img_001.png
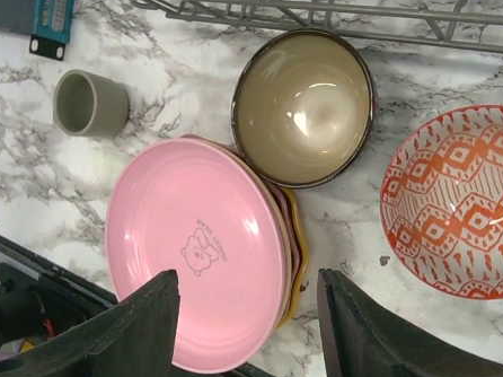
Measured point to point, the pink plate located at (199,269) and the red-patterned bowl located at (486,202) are 9.3 inches apart.
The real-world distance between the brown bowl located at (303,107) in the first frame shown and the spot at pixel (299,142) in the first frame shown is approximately 1.1 inches.
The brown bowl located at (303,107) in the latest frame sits 14.5 inches from the camera.
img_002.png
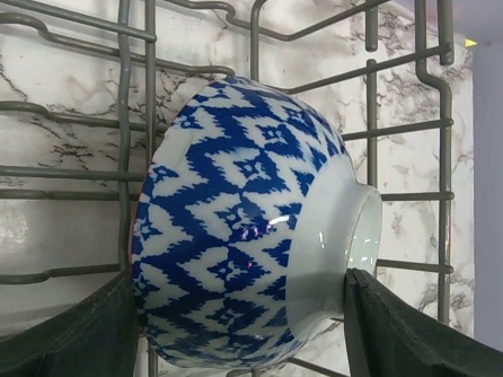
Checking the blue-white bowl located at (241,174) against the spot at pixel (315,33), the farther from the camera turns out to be the spot at pixel (315,33).
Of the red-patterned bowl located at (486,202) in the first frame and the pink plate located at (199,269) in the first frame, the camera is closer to the red-patterned bowl.
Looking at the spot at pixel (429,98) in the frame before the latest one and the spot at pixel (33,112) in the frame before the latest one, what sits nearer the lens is the spot at pixel (429,98) in the frame before the latest one.
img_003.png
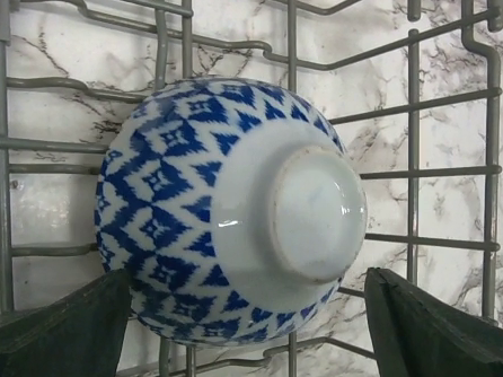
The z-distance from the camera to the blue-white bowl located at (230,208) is 5.0 inches.
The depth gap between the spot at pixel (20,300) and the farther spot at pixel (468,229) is 7.5 inches.
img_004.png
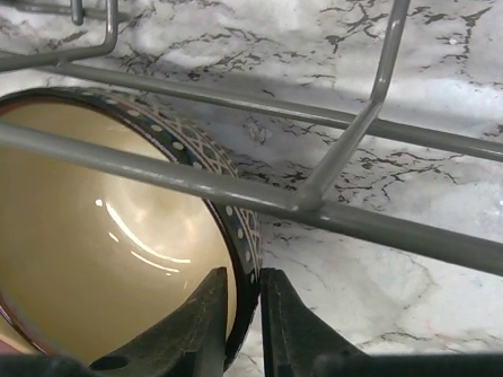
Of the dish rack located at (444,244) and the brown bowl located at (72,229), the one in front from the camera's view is the dish rack.
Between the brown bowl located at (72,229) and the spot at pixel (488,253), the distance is 6.6 inches.
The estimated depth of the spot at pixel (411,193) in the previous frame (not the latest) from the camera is 7.9 inches.
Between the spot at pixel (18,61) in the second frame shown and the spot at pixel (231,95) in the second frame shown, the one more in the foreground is the spot at pixel (231,95) in the second frame shown.
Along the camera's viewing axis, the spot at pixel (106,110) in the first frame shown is 18.0 inches out.
